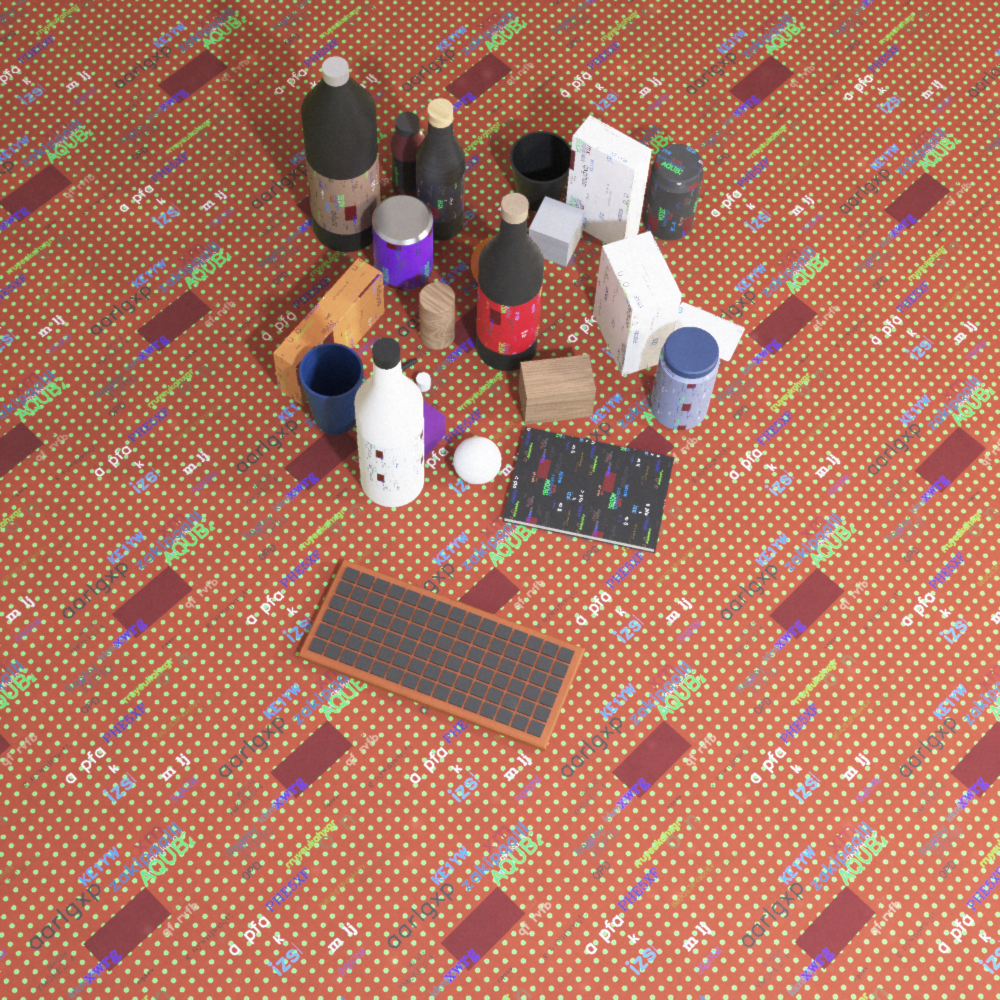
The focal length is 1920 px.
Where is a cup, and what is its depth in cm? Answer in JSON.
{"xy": [332, 379], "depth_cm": 230.9}
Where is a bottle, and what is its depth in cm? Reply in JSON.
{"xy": [390, 430], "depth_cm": 211.3}
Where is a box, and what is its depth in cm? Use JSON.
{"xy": [607, 180], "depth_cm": 234.3}
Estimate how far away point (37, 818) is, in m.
2.102
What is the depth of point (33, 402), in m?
2.331
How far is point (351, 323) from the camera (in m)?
2.326
